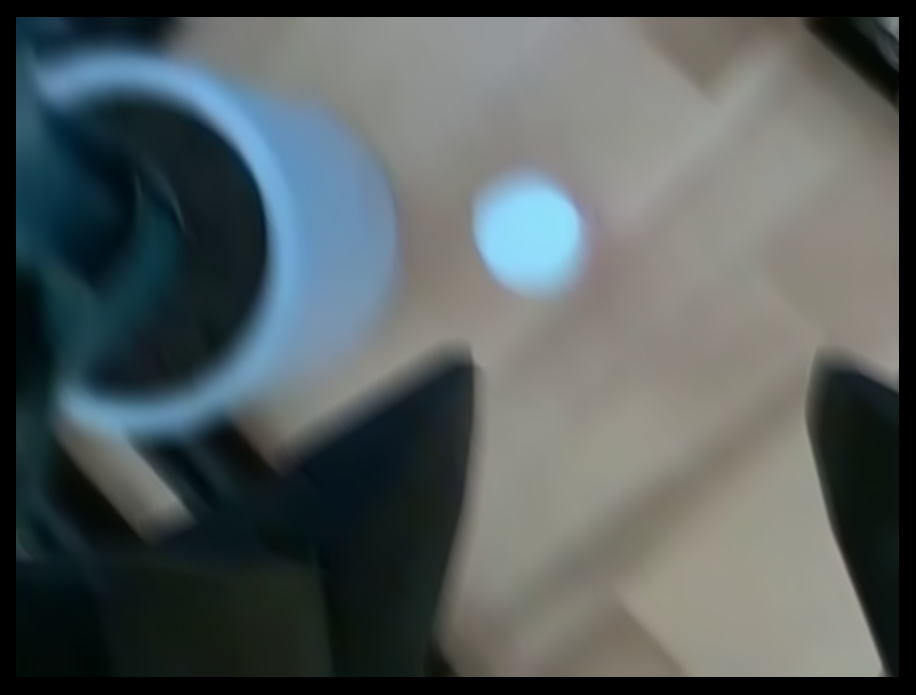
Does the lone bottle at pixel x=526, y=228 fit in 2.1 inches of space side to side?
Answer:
yes
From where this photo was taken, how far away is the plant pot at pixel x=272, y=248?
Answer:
8.1 inches
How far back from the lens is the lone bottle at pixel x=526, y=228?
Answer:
8.1 inches
